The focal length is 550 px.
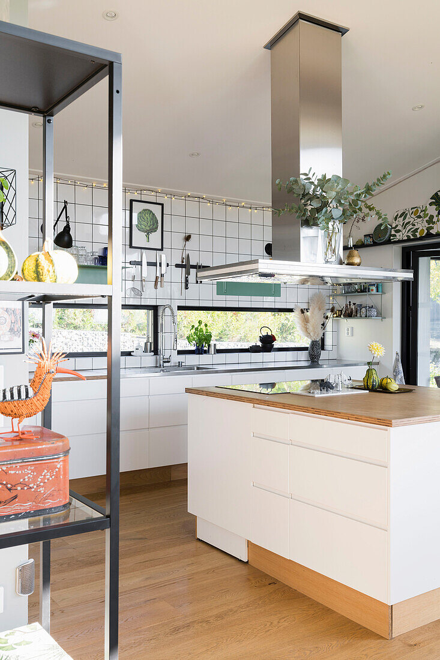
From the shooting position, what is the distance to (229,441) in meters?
3.03

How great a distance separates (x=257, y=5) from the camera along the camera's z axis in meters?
2.67

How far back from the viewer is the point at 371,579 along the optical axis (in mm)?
2232

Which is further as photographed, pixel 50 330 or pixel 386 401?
pixel 386 401

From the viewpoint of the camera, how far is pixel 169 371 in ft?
15.6

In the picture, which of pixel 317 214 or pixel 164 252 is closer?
pixel 317 214

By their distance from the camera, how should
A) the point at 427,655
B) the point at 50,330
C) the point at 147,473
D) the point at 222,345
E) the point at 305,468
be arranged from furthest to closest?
the point at 222,345 > the point at 147,473 > the point at 305,468 > the point at 427,655 > the point at 50,330

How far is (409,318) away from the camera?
528 centimetres

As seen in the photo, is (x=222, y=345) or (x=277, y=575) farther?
(x=222, y=345)

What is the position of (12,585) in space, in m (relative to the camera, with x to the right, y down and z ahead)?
(-0.64, 0.78, 1.70)

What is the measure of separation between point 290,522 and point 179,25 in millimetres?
2463

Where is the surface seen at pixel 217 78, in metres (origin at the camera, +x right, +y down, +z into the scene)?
(-0.01, -1.46, 3.20)

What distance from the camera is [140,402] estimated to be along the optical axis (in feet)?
13.8

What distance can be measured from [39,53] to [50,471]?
2.67 ft

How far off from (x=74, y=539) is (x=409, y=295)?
369 cm

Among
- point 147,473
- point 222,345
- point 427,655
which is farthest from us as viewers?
point 222,345

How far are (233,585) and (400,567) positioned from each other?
0.86 m

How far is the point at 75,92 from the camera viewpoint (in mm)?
1267

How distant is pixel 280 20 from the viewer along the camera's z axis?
9.28 feet

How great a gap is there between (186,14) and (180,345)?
294cm

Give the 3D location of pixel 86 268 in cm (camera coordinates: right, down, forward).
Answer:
(-105, -48, 434)

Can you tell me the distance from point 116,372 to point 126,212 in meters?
3.81

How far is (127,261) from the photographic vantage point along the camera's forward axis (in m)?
4.76
